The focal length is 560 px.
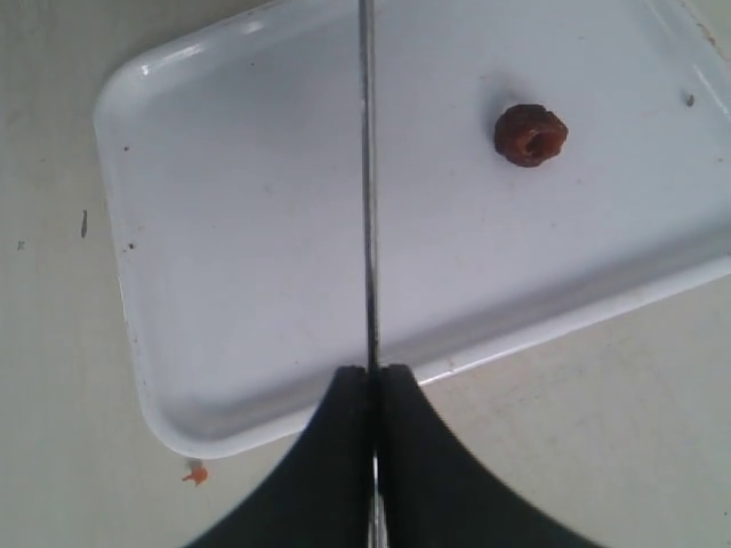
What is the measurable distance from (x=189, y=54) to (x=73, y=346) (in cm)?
14.7

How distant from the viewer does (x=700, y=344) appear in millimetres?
198

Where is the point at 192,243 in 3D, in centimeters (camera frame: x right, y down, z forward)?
(-7.5, -0.3, 24.6)

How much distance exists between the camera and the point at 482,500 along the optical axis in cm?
7.0

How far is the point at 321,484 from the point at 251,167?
0.649 ft

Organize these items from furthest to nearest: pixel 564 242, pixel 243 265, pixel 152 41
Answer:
pixel 152 41
pixel 243 265
pixel 564 242

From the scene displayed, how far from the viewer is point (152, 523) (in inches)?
8.28

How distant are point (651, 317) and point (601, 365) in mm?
25

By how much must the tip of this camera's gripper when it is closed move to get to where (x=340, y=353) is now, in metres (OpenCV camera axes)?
(-0.010, 0.006, 0.098)

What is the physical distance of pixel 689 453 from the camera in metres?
0.187

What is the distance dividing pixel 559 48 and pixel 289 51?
0.407 feet

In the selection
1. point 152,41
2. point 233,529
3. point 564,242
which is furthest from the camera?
point 152,41

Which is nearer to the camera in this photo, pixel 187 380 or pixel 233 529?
pixel 233 529

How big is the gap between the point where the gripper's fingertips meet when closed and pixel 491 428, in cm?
9.6

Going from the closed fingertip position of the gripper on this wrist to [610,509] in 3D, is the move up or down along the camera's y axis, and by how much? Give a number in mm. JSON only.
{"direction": "down", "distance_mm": 51}

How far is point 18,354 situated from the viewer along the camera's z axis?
24.5cm

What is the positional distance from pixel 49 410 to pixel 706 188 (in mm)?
274

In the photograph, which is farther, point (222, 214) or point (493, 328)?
point (222, 214)

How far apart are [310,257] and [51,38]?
0.203 meters

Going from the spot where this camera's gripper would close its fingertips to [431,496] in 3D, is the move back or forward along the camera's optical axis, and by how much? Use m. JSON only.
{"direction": "back", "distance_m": 0.049}

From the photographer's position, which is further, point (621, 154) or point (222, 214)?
point (222, 214)

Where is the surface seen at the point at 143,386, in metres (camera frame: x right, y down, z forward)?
(-0.087, 0.053, 0.224)

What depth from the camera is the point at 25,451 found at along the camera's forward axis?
9.01 inches

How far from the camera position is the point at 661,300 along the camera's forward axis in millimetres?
205

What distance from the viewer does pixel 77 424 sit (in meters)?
0.229

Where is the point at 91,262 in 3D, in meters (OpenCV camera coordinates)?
(-0.122, 0.005, 0.255)

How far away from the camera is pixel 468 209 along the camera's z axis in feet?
0.748
